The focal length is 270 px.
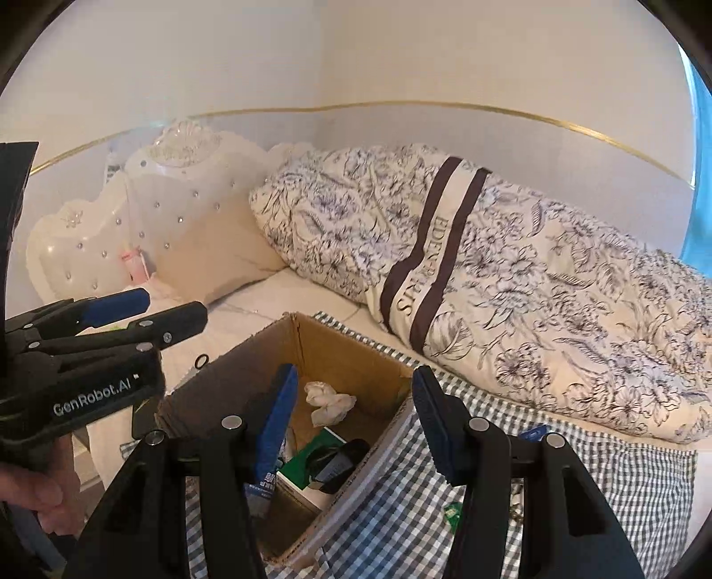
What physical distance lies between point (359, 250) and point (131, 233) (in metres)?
0.85

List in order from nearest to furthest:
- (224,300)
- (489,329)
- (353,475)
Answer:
(353,475) < (489,329) < (224,300)

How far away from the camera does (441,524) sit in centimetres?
25.5

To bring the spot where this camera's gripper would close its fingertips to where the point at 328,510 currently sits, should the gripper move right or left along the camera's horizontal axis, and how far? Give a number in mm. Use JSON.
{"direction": "left", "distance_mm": 25}

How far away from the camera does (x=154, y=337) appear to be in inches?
3.57

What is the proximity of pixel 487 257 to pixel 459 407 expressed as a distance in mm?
614

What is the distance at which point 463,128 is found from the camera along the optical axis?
3.066 feet

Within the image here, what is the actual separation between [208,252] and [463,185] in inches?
30.07

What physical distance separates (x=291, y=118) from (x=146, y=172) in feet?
2.80

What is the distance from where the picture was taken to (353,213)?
74.5cm

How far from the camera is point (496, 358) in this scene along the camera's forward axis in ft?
1.41

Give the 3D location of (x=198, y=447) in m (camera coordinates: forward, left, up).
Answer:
(0.071, 0.053, -0.049)

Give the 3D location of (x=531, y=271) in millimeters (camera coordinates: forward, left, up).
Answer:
(565, -426, 68)

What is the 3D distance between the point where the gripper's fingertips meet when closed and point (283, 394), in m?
0.04

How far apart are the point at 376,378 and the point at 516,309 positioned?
35.6cm

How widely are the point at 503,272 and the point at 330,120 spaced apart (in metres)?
1.27

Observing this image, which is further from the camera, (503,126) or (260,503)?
(503,126)

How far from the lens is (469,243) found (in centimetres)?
63.7

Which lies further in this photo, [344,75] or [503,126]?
[344,75]

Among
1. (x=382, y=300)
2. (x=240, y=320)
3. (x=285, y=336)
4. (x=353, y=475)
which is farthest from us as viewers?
(x=240, y=320)

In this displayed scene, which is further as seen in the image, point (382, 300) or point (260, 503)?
point (382, 300)

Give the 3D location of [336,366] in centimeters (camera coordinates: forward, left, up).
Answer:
(40.4, 2.9, -10.0)

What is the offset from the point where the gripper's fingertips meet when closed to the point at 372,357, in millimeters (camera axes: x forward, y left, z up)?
(219, -20, -38)

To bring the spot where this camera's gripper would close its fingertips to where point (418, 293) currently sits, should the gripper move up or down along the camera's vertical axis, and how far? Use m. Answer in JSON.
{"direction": "up", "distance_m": 0.048}

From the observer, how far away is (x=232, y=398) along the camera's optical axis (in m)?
0.35

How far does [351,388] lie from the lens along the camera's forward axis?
0.41 m

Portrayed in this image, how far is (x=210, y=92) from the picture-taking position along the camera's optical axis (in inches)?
33.53
